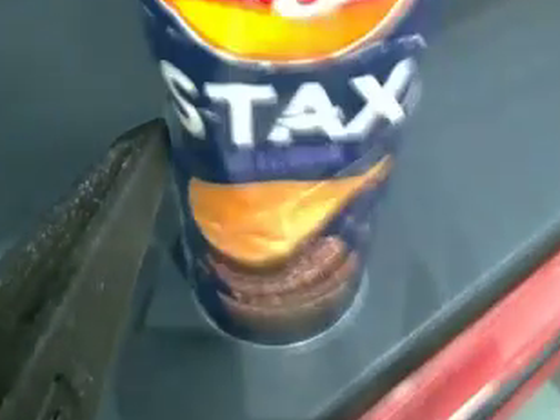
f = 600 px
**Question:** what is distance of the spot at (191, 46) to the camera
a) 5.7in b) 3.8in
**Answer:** b

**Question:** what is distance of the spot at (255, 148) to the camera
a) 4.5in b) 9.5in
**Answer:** a

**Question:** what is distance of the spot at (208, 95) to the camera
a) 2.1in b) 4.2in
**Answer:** b

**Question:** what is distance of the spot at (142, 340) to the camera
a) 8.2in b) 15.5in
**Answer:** a

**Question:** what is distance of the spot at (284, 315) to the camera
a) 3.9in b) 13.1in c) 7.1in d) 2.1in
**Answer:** c

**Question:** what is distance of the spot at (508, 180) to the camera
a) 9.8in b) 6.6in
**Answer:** a

